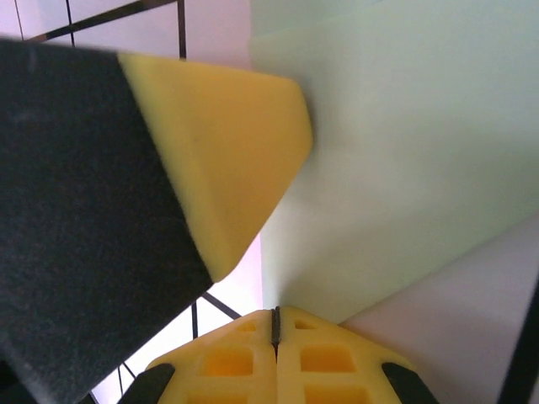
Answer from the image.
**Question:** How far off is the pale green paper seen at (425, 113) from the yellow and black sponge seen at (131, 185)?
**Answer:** 2.0 inches

